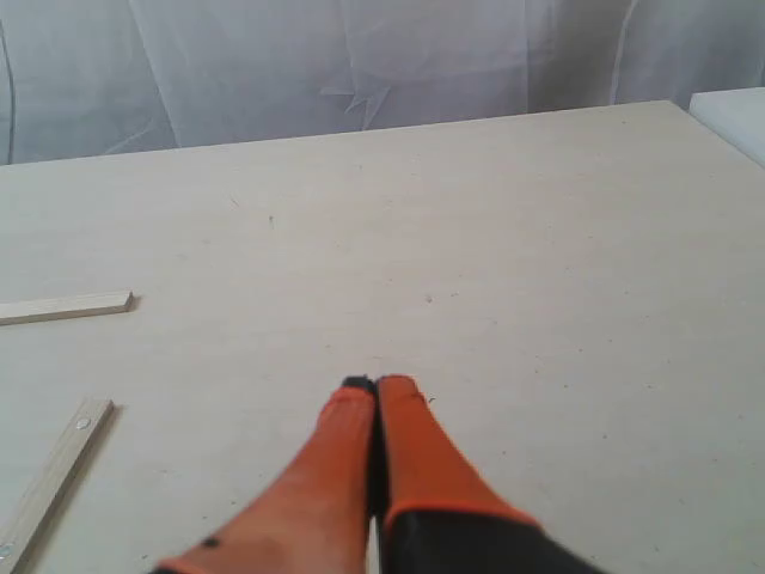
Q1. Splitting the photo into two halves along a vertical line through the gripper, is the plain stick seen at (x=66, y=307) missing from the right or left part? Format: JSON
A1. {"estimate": "right"}

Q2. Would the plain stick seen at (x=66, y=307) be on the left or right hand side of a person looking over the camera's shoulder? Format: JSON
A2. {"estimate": "left"}

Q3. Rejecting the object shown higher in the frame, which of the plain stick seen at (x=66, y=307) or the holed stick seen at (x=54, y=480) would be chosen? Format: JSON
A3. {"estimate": "the holed stick"}

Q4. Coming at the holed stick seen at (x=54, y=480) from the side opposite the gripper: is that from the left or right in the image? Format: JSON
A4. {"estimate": "left"}

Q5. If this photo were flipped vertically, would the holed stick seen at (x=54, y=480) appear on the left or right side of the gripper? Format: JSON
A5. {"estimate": "left"}

